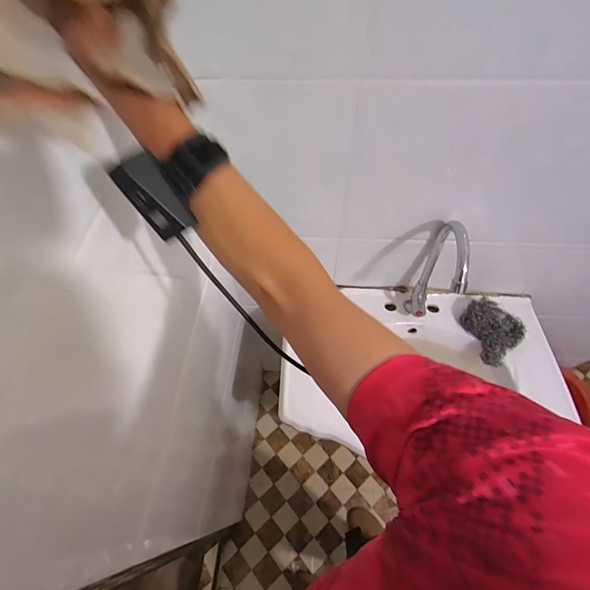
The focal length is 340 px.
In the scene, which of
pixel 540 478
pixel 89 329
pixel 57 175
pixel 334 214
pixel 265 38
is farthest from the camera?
pixel 334 214

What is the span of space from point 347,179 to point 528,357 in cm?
53.8

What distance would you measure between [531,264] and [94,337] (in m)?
1.158

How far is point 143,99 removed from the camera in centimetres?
27.1

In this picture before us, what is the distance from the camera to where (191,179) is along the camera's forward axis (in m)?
0.288

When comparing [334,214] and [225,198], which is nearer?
[225,198]

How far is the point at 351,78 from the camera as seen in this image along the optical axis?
41.6 centimetres

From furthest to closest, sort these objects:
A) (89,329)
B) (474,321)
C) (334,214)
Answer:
(474,321) → (334,214) → (89,329)

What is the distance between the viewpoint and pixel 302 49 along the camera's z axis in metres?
0.403

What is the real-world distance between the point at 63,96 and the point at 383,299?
73.9 centimetres

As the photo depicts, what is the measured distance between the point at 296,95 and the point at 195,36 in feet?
0.440

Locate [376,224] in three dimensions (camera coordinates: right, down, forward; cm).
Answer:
(15.5, -13.5, 65.3)

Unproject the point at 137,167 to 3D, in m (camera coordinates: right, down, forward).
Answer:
(-0.119, -0.096, 0.258)

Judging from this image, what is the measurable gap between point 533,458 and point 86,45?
381 millimetres

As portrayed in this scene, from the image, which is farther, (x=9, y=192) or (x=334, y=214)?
(x=334, y=214)

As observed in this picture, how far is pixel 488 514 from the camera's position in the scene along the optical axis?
15.0 centimetres

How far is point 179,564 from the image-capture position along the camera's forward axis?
1138 millimetres

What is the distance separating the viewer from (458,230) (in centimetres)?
55.8

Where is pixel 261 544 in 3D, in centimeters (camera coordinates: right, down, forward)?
(-11.5, 86.5, 119.0)

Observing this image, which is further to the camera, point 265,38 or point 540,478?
point 265,38

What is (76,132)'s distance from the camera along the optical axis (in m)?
0.180

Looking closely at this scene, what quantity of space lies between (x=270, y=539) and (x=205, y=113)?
132.3 centimetres

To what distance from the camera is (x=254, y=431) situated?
136.4cm
